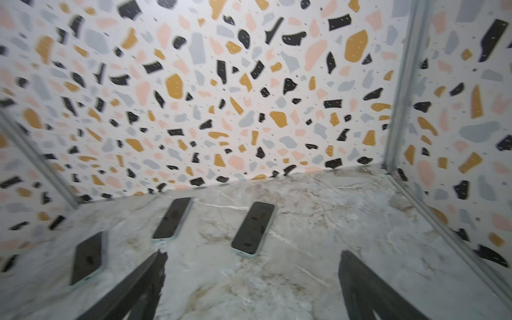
### Along the approach axis, how far is the phone case at (239,252) ahead of the jaws?
0.219 metres

### how far sideways is the phone case at (239,252) from the tool tip
left: 0.028 metres

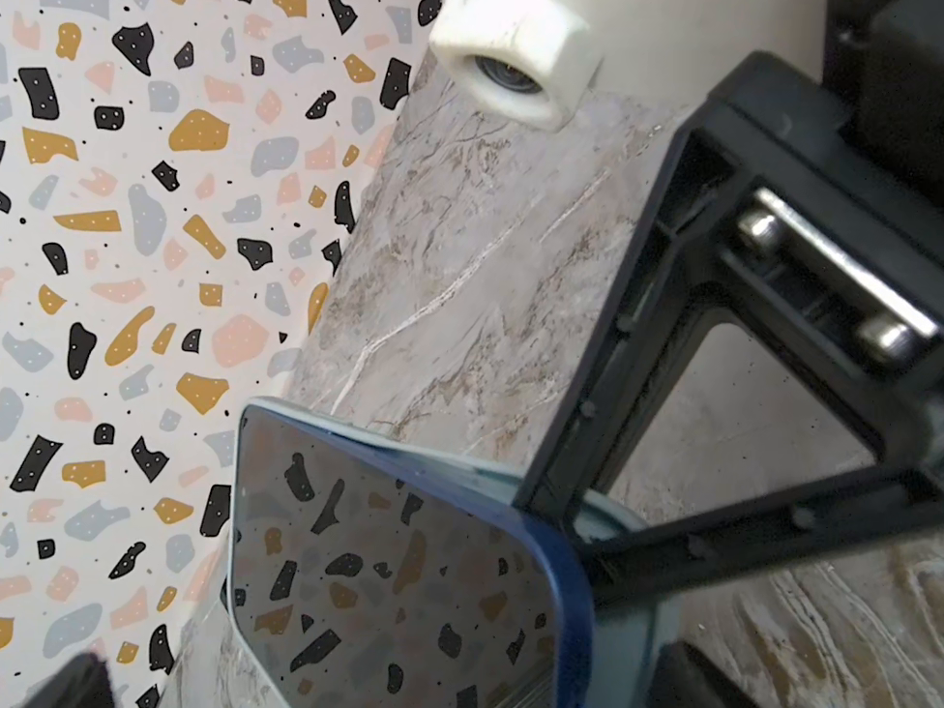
### Along the approach axis, how far is the blue phone ahead of the jaws?
0.030 metres

### how far sideways is the blue phone from the tool tip
right: 0.008 metres

